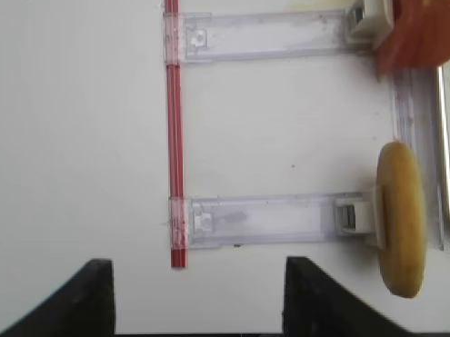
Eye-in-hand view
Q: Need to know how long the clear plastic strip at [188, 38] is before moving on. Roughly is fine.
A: 134 mm
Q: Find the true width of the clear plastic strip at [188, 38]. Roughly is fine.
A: 34 mm
